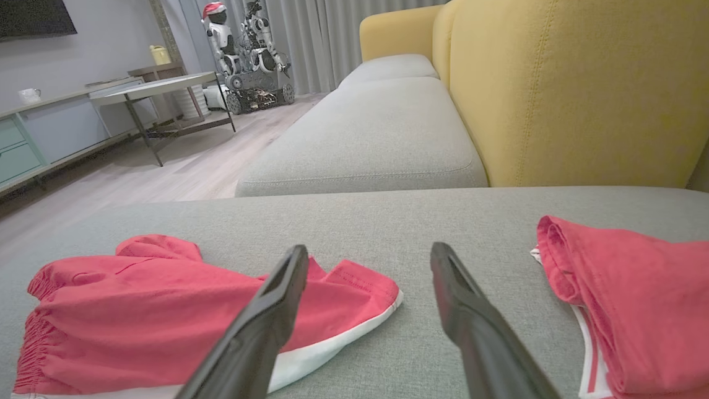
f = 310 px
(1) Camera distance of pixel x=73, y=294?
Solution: ~9.4 in
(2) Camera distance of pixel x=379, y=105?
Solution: ~39.5 in
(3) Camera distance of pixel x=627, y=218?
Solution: ~12.8 in
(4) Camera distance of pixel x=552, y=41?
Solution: ~17.0 in
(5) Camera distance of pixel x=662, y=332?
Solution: ~6.6 in
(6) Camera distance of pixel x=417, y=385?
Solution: ~7.5 in
